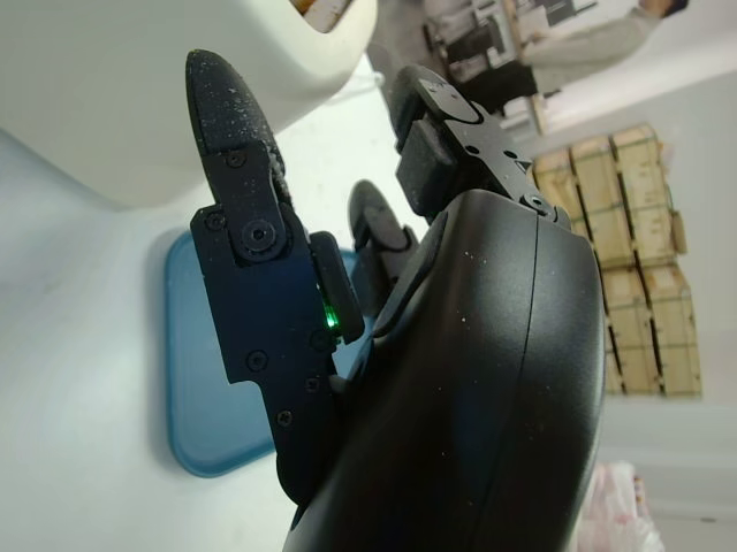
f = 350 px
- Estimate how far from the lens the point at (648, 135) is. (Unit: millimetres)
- 2987 millimetres
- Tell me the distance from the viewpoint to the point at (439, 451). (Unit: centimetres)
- 5.7 centimetres
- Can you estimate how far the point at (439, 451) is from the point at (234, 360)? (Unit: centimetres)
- 4.5 centimetres
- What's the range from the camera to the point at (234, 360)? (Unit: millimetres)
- 75 millimetres
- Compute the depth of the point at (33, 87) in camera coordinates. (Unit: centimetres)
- 14.3 centimetres
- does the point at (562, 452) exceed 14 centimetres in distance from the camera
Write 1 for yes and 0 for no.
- 0
